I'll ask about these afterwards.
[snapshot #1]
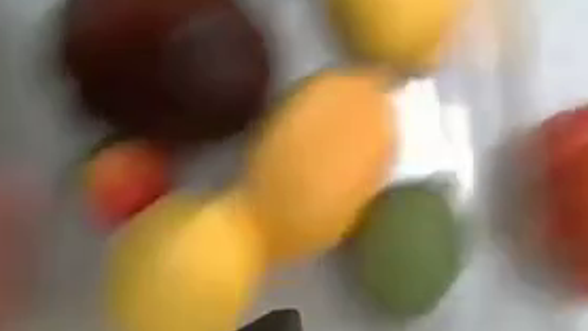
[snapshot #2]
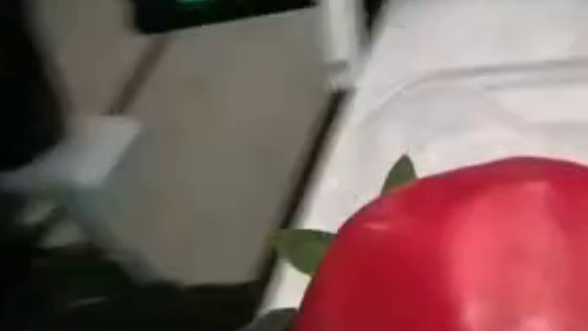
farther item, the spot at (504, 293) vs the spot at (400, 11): the spot at (400, 11)
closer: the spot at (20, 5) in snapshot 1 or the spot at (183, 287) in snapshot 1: the spot at (183, 287) in snapshot 1
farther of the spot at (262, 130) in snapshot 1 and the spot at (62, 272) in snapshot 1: the spot at (62, 272) in snapshot 1
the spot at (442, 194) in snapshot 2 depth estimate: 84 millimeters
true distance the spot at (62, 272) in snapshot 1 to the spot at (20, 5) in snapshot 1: 104 millimeters
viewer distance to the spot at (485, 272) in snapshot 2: 72 millimeters
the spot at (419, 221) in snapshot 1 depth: 246 millimeters
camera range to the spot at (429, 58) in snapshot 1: 261 millimeters
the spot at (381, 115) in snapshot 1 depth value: 238 millimeters
